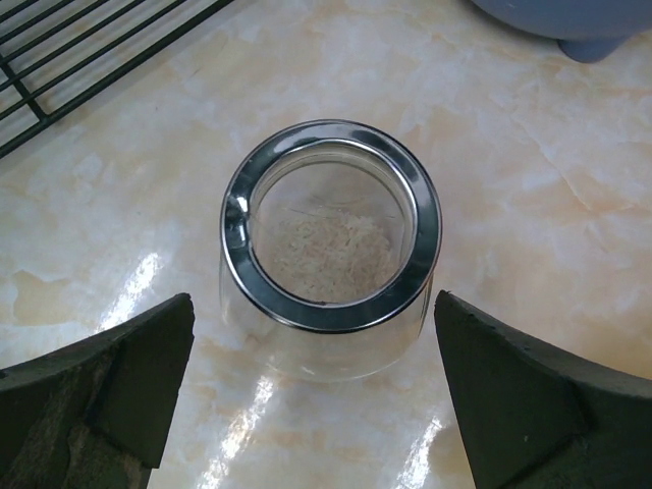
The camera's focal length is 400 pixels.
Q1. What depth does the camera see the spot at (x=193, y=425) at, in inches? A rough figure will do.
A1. around 8 inches

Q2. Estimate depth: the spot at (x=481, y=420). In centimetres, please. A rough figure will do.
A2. around 11 centimetres

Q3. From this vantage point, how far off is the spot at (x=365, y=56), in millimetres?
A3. around 252 millimetres

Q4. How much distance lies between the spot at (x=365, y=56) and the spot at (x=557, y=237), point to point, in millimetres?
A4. around 161 millimetres

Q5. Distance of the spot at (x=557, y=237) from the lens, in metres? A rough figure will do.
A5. around 0.23 metres

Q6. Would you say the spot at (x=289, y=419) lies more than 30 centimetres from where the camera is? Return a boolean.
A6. false

